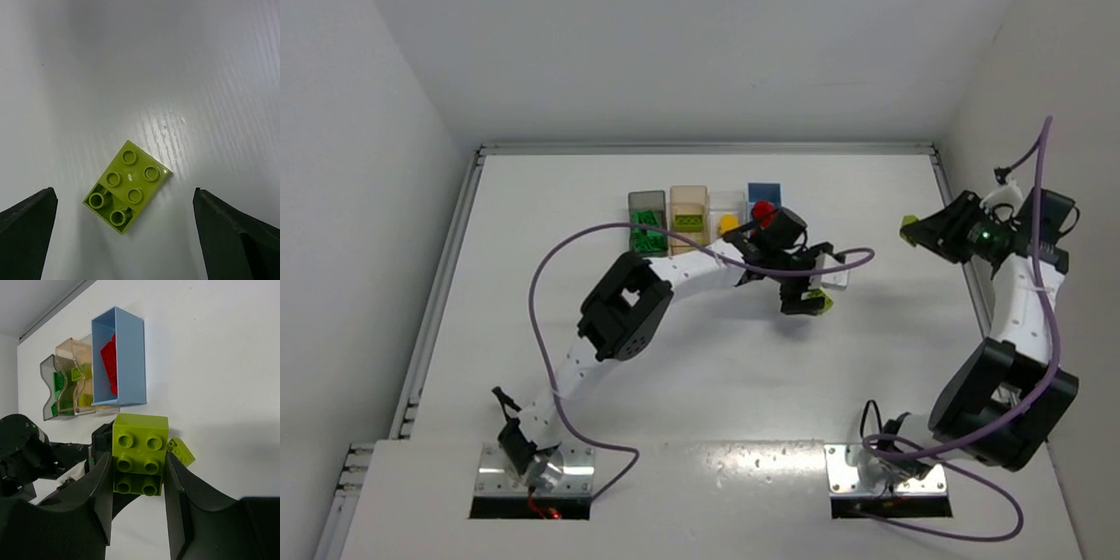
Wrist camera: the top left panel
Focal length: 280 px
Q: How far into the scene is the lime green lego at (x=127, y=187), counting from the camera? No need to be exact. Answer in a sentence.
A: Looking through the camera, the lime green lego at (x=127, y=187) is about 17 cm away.
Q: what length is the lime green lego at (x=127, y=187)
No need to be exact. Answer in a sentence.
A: At full length, the lime green lego at (x=127, y=187) measures close to 5 cm.
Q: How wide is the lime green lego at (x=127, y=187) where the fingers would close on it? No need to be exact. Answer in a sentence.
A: In reality, the lime green lego at (x=127, y=187) is 3 cm wide.
